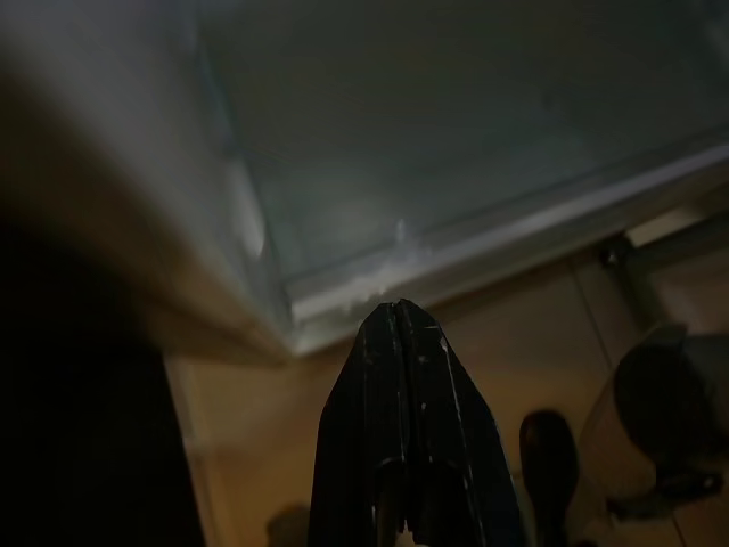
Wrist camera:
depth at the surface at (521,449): 61 centimetres
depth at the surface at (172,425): 57 centimetres
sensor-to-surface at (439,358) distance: 8 centimetres
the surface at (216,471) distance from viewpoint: 57 centimetres
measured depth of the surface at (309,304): 32 centimetres
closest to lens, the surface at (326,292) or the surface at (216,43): the surface at (326,292)
